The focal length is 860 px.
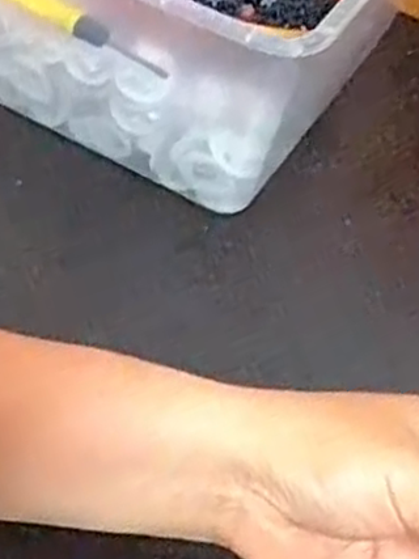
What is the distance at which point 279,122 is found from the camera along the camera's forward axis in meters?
0.450

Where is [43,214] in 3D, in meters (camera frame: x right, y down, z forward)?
(-0.094, -0.037, 0.483)

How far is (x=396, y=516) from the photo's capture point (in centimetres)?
30.4

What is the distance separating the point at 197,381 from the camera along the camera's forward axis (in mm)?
330

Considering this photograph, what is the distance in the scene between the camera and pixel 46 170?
0.497 metres

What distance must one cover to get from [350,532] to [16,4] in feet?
1.024

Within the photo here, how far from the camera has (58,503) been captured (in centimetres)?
32.9

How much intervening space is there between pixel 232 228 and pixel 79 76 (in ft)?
0.403

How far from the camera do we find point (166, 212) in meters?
0.491

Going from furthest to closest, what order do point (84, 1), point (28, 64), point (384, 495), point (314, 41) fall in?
point (28, 64) → point (84, 1) → point (314, 41) → point (384, 495)

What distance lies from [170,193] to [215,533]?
0.753 feet

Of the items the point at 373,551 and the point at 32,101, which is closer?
the point at 373,551

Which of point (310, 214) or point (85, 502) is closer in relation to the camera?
point (85, 502)

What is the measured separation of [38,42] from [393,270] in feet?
0.824

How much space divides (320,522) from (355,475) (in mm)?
21

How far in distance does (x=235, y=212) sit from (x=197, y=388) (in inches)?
7.62

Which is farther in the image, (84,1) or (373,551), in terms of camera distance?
(84,1)

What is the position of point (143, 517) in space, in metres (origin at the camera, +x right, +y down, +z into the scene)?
(-0.025, 0.087, 0.329)

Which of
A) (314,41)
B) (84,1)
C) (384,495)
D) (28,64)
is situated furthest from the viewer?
(28,64)

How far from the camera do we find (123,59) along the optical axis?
0.449 meters

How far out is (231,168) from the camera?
1.528ft

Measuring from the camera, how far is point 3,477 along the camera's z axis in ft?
1.055

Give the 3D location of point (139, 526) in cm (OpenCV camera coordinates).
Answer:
(-2.7, 9.2, 33.3)
